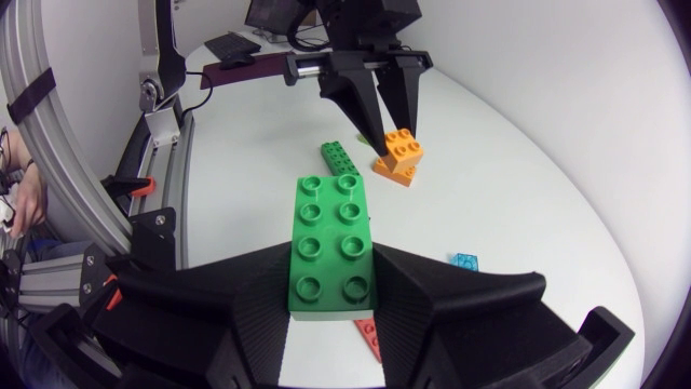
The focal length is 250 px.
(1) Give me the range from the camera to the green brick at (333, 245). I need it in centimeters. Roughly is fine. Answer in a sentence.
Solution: I'd estimate 10 cm.
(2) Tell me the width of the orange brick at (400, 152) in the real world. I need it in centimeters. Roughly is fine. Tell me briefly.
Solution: The orange brick at (400, 152): about 3 cm.
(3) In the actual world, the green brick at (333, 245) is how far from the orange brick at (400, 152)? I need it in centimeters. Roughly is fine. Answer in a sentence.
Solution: The distance is about 13 cm.
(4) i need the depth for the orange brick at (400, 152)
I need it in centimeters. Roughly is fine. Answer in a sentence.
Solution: It's about 20 cm away.
